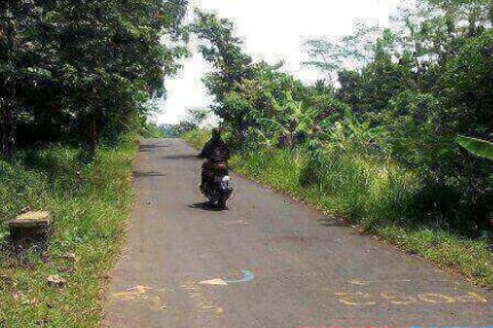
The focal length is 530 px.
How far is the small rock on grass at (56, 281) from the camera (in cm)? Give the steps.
Edge pixels: (45, 278), (66, 282)
Real size ≈ 23.5 cm
Size in pixels = √((66 - 45)² + (282 - 278)²) = 21 px
Distance = focal length · real size / size in pixels = 530 · 23.5 / 21 = 593.1 cm
